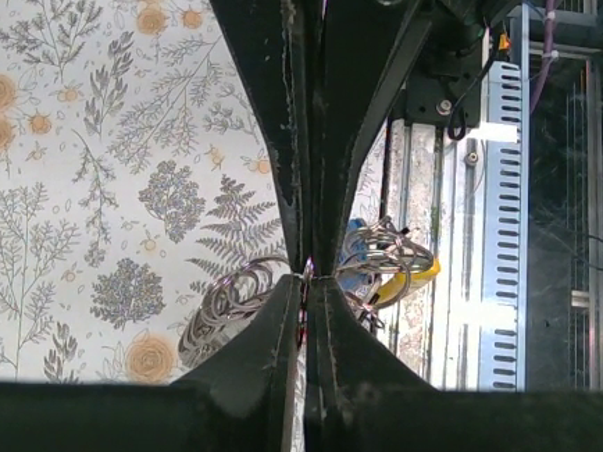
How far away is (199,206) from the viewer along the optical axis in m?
0.482

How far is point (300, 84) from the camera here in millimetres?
107

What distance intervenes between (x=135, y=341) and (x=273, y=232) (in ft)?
0.483

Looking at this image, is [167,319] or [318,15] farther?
[167,319]

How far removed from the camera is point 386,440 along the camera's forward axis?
3.2cm

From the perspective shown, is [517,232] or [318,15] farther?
[517,232]

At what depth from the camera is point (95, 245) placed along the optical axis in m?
0.473

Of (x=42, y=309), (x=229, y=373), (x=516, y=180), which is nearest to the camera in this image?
(x=229, y=373)

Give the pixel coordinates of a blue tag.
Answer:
[357, 246]

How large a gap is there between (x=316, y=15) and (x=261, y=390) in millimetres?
67

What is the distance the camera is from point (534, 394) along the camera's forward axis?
0.033 meters

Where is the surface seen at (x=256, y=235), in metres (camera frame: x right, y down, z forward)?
(-0.039, 0.008, 0.477)

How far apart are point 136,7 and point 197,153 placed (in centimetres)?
16.5

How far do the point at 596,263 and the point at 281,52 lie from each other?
46.6cm

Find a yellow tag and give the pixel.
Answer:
(406, 281)

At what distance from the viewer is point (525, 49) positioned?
522 millimetres

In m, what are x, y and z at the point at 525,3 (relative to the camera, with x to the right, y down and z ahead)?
(0.227, -0.225, 0.534)

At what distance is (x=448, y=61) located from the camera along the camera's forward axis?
50.3cm

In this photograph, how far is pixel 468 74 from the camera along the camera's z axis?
0.505 meters
